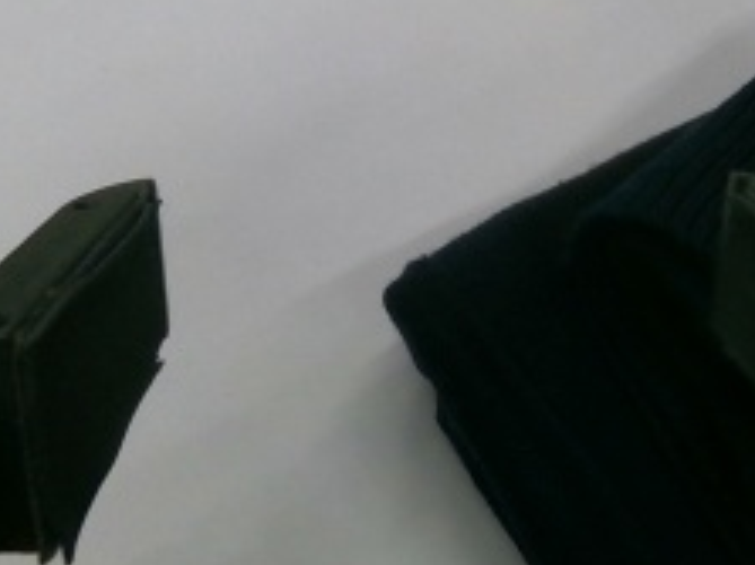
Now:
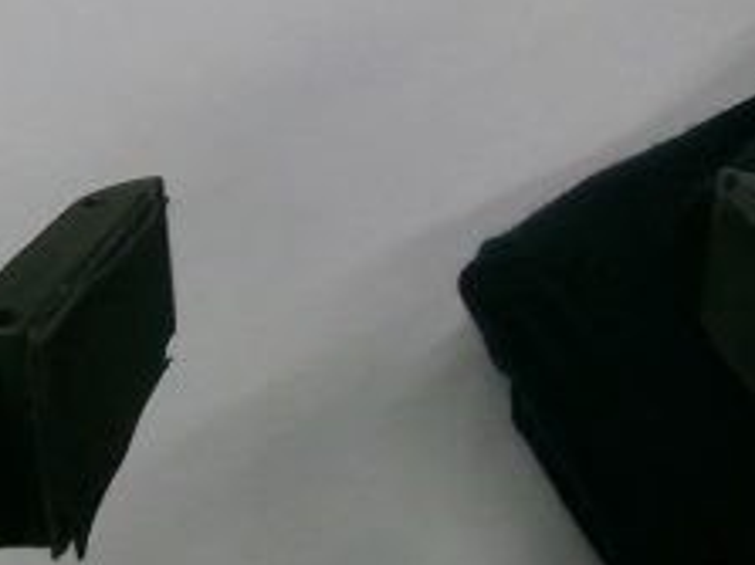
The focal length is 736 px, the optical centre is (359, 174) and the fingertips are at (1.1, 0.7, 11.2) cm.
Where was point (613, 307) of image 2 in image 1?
[519, 319]
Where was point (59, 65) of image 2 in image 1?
[44, 119]
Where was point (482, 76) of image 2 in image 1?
[418, 123]
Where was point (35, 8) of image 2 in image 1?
[23, 68]
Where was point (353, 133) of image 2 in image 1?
[305, 175]
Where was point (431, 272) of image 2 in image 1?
[371, 295]
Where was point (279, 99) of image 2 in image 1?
[240, 146]
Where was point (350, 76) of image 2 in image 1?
[303, 125]
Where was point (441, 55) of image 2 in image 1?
[383, 106]
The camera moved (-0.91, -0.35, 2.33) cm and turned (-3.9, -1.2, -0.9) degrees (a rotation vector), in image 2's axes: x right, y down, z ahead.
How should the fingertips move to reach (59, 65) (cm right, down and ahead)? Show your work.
In image 1: (44, 119)
Lens distortion: small
Corrected for the turn = (44, 119) rotated by (3.9, 1.2, 0.9) degrees = (61, 64)
Disparity in x = 61 - 59 = 2 px, too small to triangulate
Estimated depth ≈ 19.4 cm
Right of the camera = (x - centre x) · depth / focal length = (59 - 359) · 19.4 / 736 = -7.9 cm
Down from the camera = (y - centre y) · depth / focal length = (65 - 174) · 19.4 / 736 = -2.9 cm
From the fingertips = (right, down, depth) - fingertips = (-7.9, -2.9, 19.4) - (1.1, 0.7, 11.2) = (-9.0, -3.6, 8.2) cm
Between the fingers? no
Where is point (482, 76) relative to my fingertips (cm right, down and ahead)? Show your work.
In image 1: (418, 123)
Lens distortion: small
Corrected for the turn = (418, 123) rotated by (3.9, 1.2, 0.9) degrees = (435, 73)
Disparity in x = 435 - 482 = -47 px
Pixels from centre = 435 - 359 = 76 px
Depth = (focal length · move right - pixels from centre · move ahead) / disparity = (736 · (-0.91) - 76 · 2.33) / (-47) = (-669.76 - 177.08) / (-47) = -846.84 / (-47) = 18.0 cm
Right of the camera = (x - centre x) · depth / focal length = (482 - 359) · 18.0 / 736 = 3.0 cm
Down from the camera = (y - centre y) · depth / focal length = (76 - 174) · 18.0 / 736 = -2.4 cm
From the fingertips = (right, down, depth) - fingertips = (3.0, -2.4, 18.0) - (1.1, 0.7, 11.2) = (1.9, -3.1, 6.8) cm
Between the fingers? no
